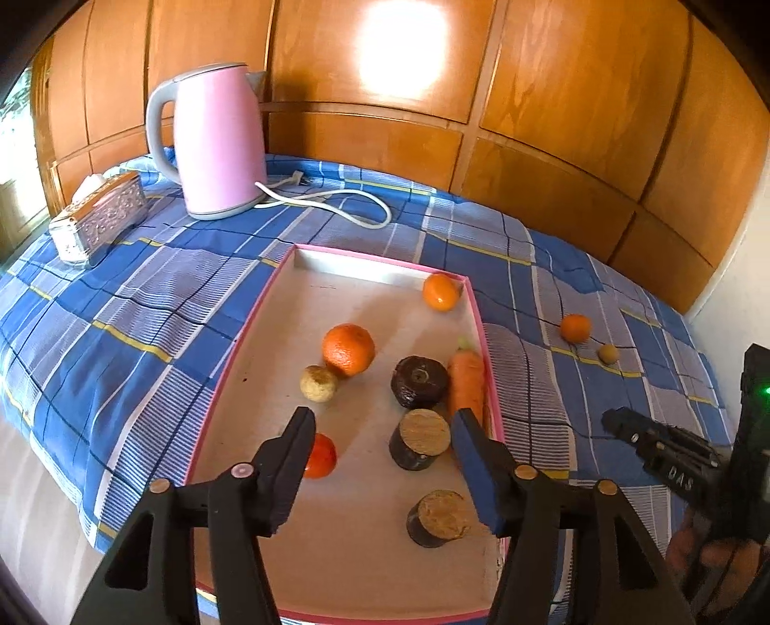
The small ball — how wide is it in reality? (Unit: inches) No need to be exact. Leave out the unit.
1
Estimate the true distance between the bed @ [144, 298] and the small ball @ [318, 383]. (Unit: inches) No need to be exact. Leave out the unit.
10
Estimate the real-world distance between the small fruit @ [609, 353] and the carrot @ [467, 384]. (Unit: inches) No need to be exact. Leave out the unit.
9
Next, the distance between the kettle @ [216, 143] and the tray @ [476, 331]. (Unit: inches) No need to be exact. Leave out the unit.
16
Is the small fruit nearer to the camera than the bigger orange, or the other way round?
bigger orange
